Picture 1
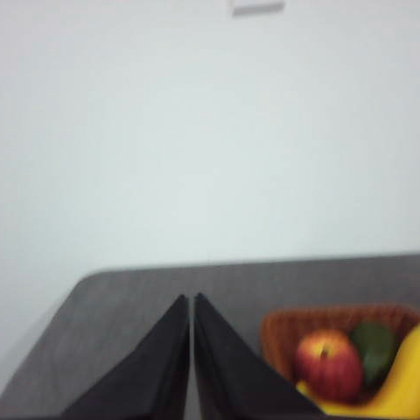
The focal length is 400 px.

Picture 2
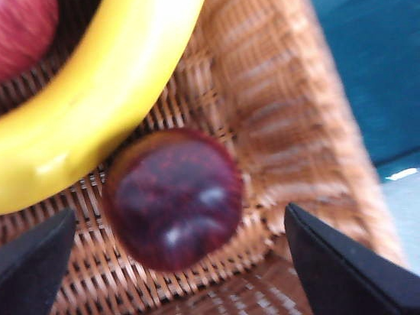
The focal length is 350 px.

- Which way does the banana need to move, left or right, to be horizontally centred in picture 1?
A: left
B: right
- A: left
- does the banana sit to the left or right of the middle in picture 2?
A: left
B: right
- A: left
